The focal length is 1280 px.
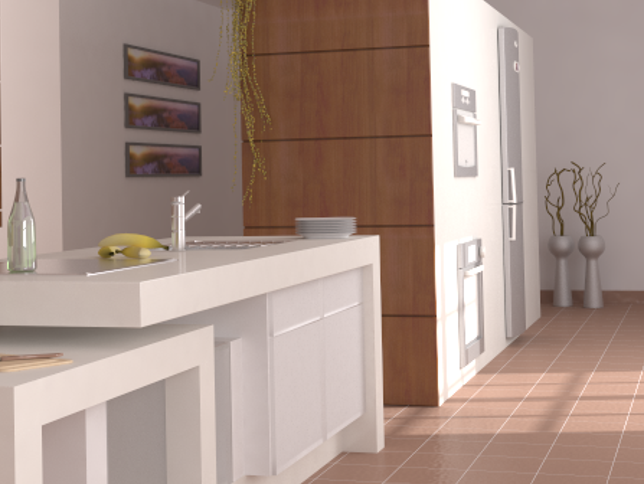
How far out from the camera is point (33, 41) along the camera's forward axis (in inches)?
320

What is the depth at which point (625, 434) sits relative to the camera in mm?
5070

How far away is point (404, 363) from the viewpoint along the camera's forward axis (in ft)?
18.9

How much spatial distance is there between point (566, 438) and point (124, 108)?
492 centimetres

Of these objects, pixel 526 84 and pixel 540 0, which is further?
pixel 540 0

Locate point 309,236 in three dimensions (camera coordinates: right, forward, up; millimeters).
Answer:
(-48, 4664, 20)

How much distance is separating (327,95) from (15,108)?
3123mm

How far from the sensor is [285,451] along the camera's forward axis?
3898mm

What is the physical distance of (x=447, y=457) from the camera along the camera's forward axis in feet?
15.5

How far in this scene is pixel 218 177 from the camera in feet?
35.3

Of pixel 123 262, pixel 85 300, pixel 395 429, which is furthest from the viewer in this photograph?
pixel 395 429

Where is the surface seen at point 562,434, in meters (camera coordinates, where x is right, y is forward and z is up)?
(0.94, 5.09, -0.75)

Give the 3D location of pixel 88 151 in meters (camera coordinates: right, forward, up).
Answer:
(-1.56, 8.47, 0.60)

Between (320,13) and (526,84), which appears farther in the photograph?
(526,84)

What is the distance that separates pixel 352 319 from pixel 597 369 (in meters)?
2.51

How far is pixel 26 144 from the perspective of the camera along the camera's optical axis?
8172 millimetres

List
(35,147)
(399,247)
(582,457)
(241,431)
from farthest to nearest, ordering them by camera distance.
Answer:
1. (35,147)
2. (399,247)
3. (582,457)
4. (241,431)

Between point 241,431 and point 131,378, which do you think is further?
point 241,431

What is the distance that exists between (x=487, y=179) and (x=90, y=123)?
286cm

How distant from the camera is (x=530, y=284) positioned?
878 centimetres

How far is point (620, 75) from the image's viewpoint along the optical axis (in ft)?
32.8

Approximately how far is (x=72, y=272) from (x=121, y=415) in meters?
0.36

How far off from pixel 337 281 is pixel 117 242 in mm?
997
